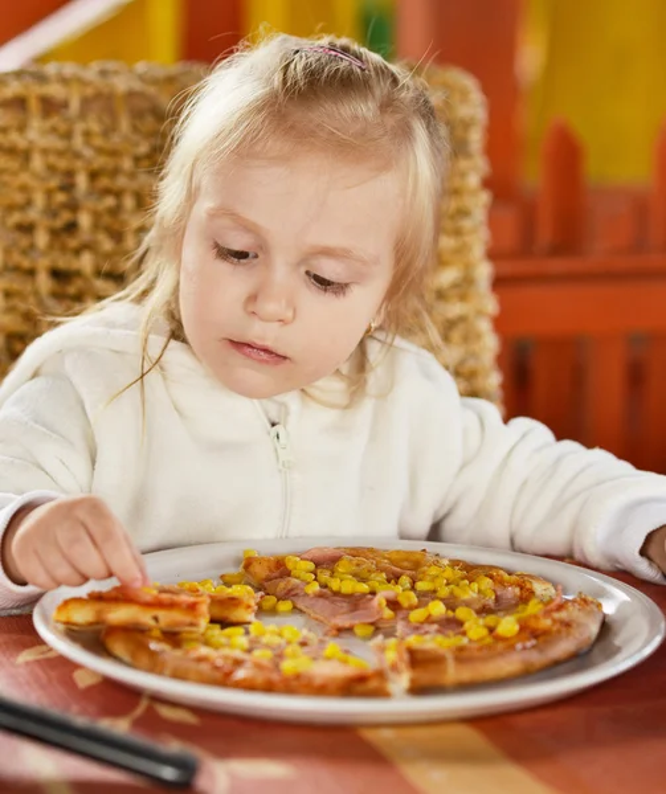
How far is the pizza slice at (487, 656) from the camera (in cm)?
87.3
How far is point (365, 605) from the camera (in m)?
0.886
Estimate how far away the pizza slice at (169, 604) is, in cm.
88.5
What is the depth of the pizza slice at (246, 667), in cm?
85.0
